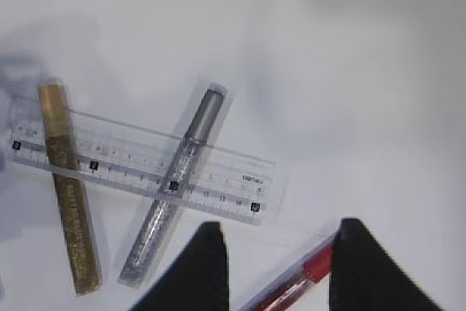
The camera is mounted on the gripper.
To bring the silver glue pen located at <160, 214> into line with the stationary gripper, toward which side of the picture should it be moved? Right.
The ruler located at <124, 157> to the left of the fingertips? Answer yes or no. Yes.
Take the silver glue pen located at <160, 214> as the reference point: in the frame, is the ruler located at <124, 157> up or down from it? Up.
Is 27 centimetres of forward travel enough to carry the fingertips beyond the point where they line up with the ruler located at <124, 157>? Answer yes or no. Yes.
